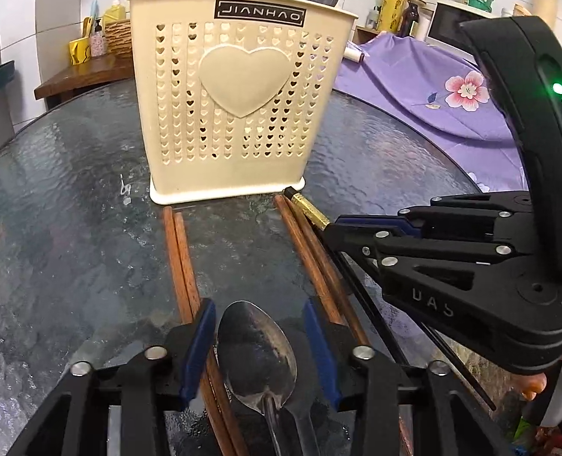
Can you tell how far pixel x=124, y=39 is from the camera?
It's roughly 51 cm from the lens.

Camera-to-pixel x=105, y=175 range?
Estimated at 21 cm.

What's the distance to pixel x=224, y=111 from the camera position?
About 15 cm.

Is pixel x=387, y=295 more remote from the camera than pixel x=363, y=294? (yes/no)
no

How far is pixel x=105, y=175 located from pixel x=275, y=100?
Roughly 17 cm in a straight line.

In this picture, how far from the camera is pixel x=275, y=100?
It's roughly 16 cm from the lens.

I'd like the distance from the camera to pixel x=207, y=390.
Around 11 cm.

How far off is pixel x=124, y=39 from pixel x=224, y=111?
It's about 71 cm.

